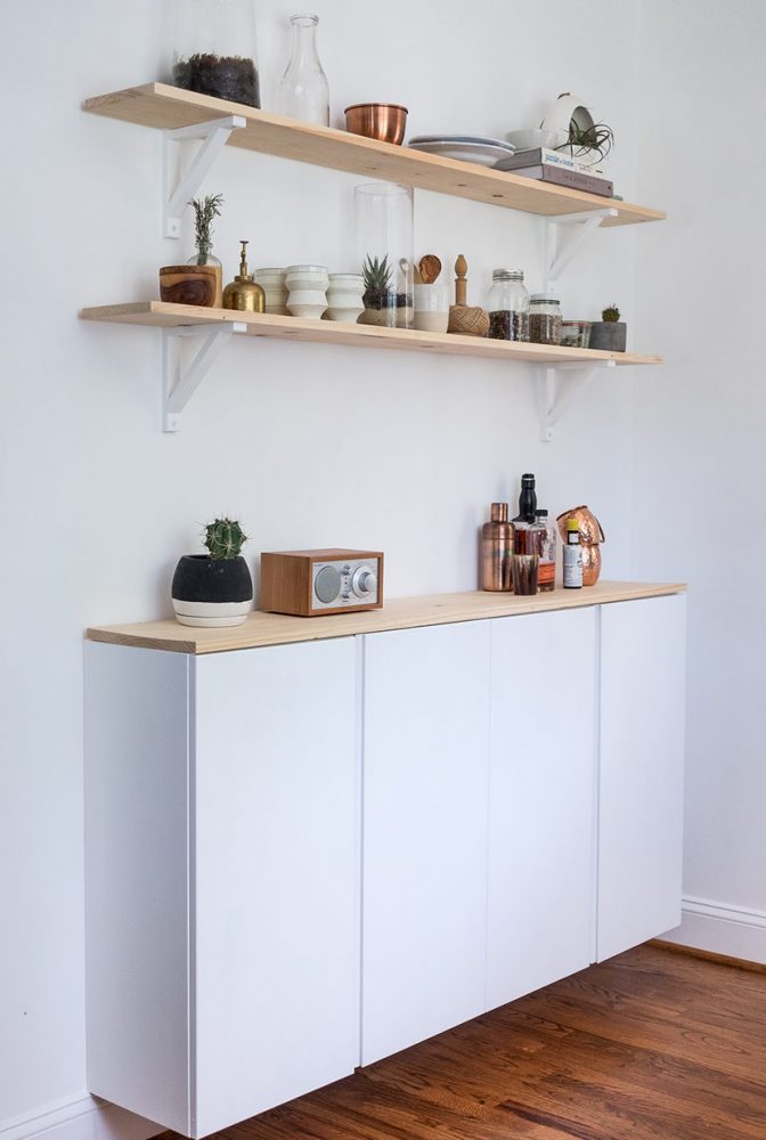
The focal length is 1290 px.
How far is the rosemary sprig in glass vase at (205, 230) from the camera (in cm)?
222.3
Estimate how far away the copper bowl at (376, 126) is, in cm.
245.5
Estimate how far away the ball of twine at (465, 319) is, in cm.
270.3
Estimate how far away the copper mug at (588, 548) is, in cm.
308.0
